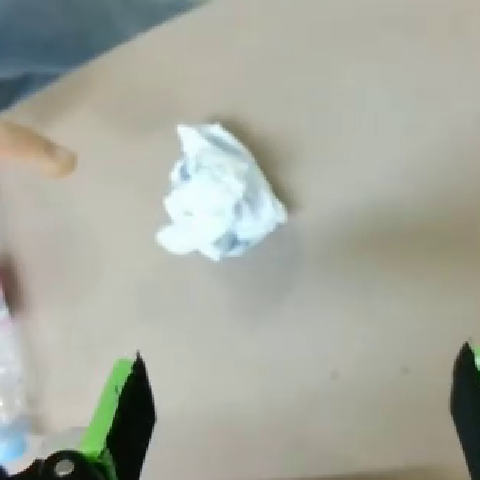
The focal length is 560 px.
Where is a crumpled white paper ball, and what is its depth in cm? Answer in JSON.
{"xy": [218, 192], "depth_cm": 20.8}
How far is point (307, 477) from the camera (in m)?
0.261
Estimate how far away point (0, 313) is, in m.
0.299
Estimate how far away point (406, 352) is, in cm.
23.3
